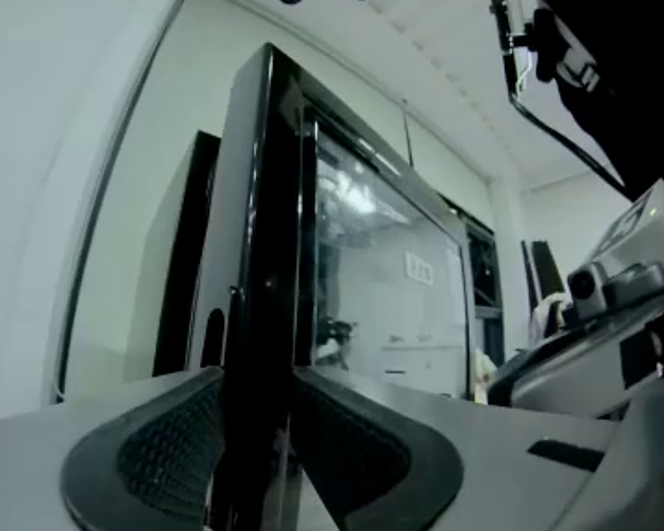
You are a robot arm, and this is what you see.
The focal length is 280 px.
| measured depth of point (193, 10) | 875 mm |
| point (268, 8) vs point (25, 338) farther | point (268, 8) |
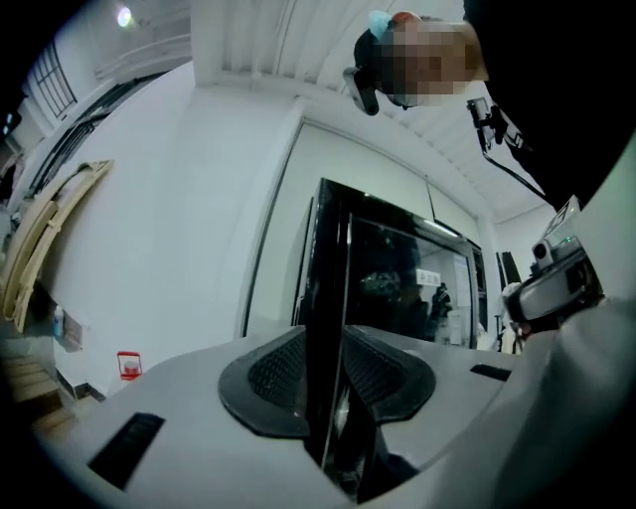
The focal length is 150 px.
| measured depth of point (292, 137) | 1048 mm |
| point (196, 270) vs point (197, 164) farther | point (197, 164) |
